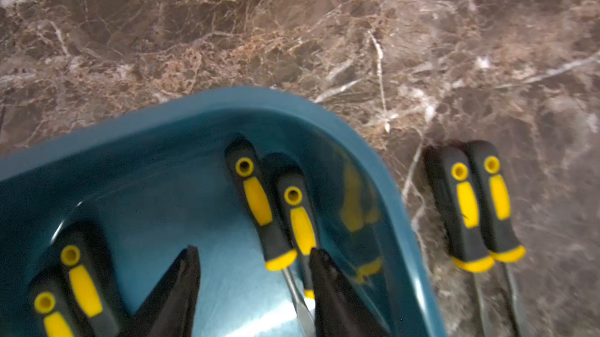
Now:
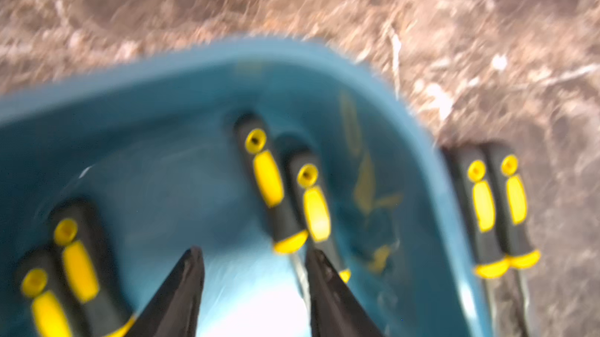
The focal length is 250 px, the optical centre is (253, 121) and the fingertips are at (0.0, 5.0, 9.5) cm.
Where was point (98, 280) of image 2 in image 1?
[101, 298]
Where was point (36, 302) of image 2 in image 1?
[47, 320]
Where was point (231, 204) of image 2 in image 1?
[224, 223]
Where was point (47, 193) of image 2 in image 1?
[52, 219]
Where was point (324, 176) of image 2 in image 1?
[309, 196]
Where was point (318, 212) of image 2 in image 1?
[304, 230]
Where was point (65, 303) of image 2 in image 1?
[72, 321]
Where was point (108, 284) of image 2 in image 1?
[111, 302]
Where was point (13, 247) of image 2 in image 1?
[24, 271]
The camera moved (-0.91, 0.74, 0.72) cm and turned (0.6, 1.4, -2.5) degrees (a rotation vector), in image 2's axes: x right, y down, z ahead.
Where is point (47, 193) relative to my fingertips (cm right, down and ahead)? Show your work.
Match in image 1: (52, 219)
Lens distortion: small, but non-square pixels can throw off triangulation
Depth ≈ 11.0 cm
Right of the camera ≈ -9.1 cm
Down from the camera ≈ 3.0 cm
Offset = (right, down, depth) - fingertips = (-9.1, 3.0, 11.0) - (0.0, 5.0, 9.5) = (-9.1, -2.0, 1.5) cm
Between the fingers? no
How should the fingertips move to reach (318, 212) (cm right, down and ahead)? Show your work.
Match in image 1: (304, 230)
Lens distortion: small
Corrected for the turn = (304, 230) rotated by (-0.6, -1.4, 2.5) degrees = (293, 235)
Disparity in x = 293 - 318 = -25 px
Pixels from centre = 293 - 253 = 40 px
Depth = (focal length · move right - pixels from centre · move ahead) / disparity = (250 · (-0.91) - 40 · 0.72) / (-25) = (-227.5 - 28.8) / (-25) = -256.3 / (-25) = 10.3 cm
Right of the camera ≈ 2.7 cm
Down from the camera ≈ 3.5 cm
Offset = (right, down, depth) - fingertips = (2.7, 3.5, 10.3) - (0.0, 5.0, 9.5) = (2.7, -1.5, 0.8) cm
Between the fingers? maybe
